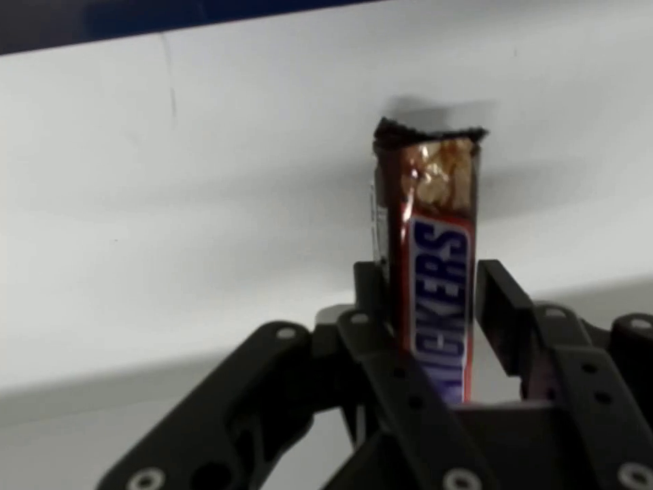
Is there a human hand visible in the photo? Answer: No, there is no human hand in view.
Need depth of the point at (547, 395) from the camera. Answer: 105 mm
Can you tell if the point at (177, 314) is closer to the camera than the packet at (441, 271)? True or false? Answer: false
how far past the point at (479, 116) is the point at (92, 290), depth-wise Answer: 62 mm
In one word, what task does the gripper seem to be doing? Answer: Grasping
Could you estimate how far the point at (155, 378) is from the camera? Answer: 348 mm
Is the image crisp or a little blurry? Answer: The image is a little blurry.
